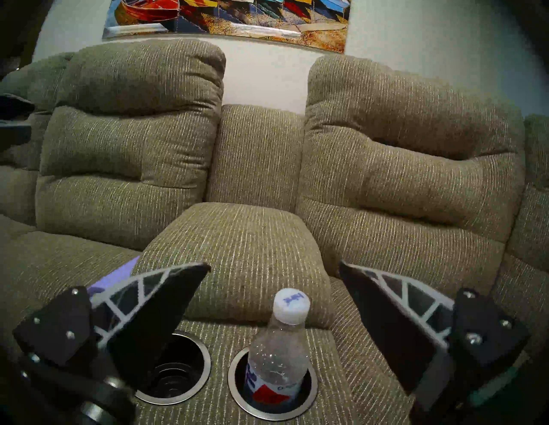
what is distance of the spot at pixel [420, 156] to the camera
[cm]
About 52.9 centimeters
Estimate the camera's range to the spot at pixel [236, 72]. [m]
About 0.885 meters
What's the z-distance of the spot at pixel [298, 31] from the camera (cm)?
About 82.6 centimeters
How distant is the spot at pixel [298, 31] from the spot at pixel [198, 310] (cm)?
About 110.2 centimeters
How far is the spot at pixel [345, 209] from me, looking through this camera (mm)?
About 579 millimeters
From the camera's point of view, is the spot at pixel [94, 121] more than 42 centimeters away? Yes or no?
Yes
